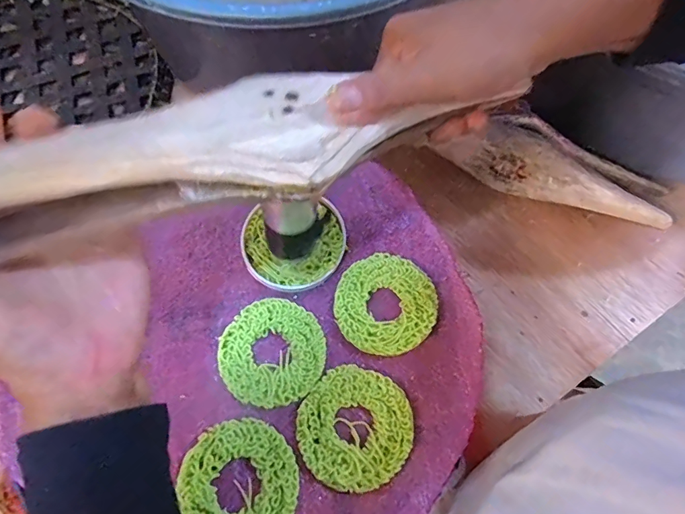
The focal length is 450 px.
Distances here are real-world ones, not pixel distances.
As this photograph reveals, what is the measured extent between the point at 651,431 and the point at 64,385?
0.29 m

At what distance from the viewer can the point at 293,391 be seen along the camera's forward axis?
32.3cm

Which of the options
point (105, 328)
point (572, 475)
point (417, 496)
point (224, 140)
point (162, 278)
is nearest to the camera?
point (224, 140)

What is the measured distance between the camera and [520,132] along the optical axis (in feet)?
1.36

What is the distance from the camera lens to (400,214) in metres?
0.38

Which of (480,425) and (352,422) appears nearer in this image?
(352,422)

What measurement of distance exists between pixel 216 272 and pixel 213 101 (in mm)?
189

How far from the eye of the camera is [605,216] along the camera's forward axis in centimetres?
44.7

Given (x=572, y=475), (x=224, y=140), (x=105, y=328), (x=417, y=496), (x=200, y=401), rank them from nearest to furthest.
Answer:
(x=224, y=140) < (x=105, y=328) < (x=572, y=475) < (x=417, y=496) < (x=200, y=401)

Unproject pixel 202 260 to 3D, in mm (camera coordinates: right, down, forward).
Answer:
(-117, 2, 371)

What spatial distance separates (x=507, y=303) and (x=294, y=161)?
29.6 cm

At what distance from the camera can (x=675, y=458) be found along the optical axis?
0.22 m

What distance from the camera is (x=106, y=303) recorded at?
0.23m

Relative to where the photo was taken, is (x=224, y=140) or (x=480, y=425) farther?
(x=480, y=425)

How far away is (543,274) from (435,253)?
13.8cm

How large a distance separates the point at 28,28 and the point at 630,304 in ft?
2.52

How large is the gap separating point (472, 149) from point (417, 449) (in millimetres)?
272

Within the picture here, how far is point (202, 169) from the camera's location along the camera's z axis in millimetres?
198

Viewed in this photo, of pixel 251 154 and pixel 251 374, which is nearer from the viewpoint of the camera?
pixel 251 154

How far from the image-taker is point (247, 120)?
0.20m

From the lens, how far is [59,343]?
0.21 m

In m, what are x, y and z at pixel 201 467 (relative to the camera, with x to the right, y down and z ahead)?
(-0.095, 0.142, 0.300)

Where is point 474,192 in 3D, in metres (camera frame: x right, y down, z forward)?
(0.141, -0.069, 0.474)
